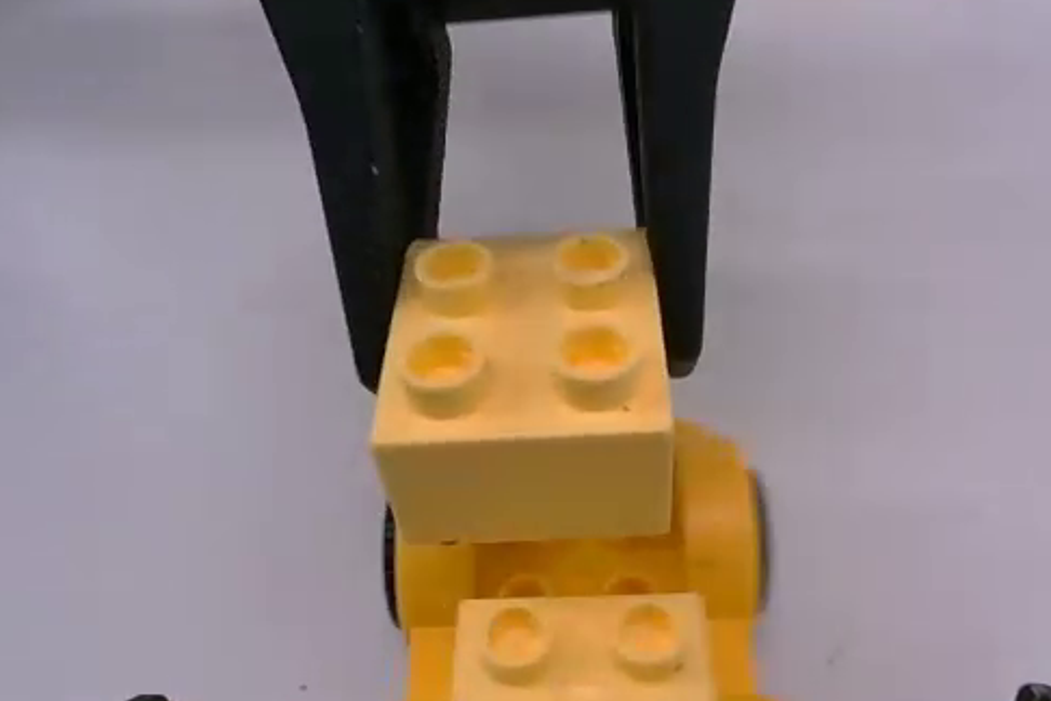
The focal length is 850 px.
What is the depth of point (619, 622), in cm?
10.8
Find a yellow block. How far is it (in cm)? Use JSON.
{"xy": [524, 485], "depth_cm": 9.4}
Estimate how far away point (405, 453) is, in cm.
9.0
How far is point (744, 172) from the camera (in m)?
0.251
